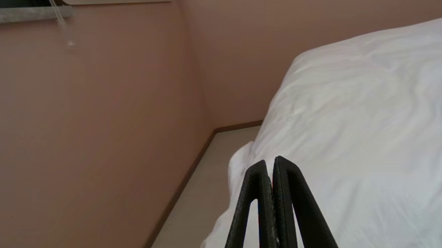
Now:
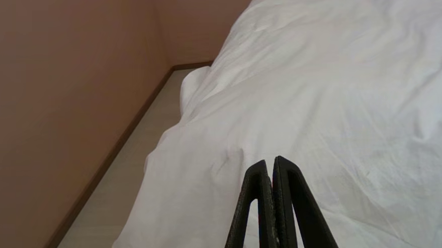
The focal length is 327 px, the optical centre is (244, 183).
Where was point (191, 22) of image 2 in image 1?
[231, 89]
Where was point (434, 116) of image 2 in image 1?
out of view
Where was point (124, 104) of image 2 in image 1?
[173, 169]
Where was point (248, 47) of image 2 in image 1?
[288, 133]
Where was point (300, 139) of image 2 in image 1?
[340, 231]
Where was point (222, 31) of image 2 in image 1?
[259, 95]
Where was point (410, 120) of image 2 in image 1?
[440, 213]
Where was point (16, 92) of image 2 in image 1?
[85, 171]
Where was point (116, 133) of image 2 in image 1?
[166, 197]
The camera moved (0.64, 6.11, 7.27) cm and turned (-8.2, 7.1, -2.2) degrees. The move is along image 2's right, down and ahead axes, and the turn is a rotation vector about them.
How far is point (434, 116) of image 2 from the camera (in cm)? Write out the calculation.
Match in image 1: out of view, so can't triangulate
Estimated depth ~ 38.6 cm
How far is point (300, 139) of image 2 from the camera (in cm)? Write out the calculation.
Match in image 1: (340, 231)
Lens distortion: small
Without the rotation = (340, 231) rotated by (8.2, -7.1, 2.2) degrees = (296, 186)
Disparity in y = 186 - 139 = 47 px
Pixels from centre = 186 - 183 = 3 px
Depth = (focal length * move down - pixels from centre * move ahead) / disparity = (327 * 6.11 - 3 * 7.27) / 47 = (1997.97 - 21.81) / 47 = 1976.16 / 47 = 42.0 cm
